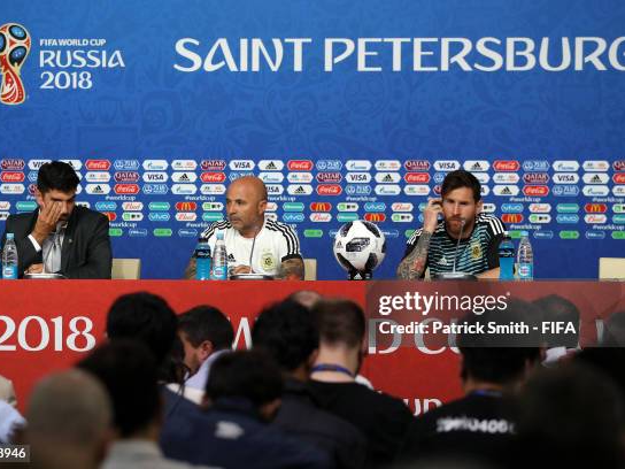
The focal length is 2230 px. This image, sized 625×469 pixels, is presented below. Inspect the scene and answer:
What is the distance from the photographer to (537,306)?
8.18 metres

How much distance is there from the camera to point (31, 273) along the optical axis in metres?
9.99

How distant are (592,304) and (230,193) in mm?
2941

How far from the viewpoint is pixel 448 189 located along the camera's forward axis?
35.2ft

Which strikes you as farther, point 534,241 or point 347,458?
point 534,241

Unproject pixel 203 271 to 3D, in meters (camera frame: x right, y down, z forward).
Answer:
(-0.49, 0.17, 10.12)

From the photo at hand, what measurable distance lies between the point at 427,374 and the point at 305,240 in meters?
4.74

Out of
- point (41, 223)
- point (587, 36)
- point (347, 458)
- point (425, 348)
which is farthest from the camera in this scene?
point (587, 36)

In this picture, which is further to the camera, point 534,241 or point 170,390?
point 534,241

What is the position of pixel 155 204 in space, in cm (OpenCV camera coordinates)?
(-95, -19, 1353)

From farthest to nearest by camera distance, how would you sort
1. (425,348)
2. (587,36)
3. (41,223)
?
(587,36) > (41,223) > (425,348)

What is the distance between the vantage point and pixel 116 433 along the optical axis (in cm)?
401

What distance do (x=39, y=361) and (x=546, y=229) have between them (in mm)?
5120

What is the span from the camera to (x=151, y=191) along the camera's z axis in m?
13.5

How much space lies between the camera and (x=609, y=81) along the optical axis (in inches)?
520

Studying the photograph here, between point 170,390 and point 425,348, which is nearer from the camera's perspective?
point 170,390

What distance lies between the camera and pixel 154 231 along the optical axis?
44.6 feet

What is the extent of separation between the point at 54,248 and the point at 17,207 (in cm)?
299

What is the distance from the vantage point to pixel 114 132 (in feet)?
44.7

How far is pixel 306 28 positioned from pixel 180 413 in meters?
8.60

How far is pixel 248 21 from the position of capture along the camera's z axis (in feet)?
44.2

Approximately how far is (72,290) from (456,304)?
5.08 feet

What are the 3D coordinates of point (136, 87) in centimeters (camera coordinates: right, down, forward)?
(-108, -90, 1364)
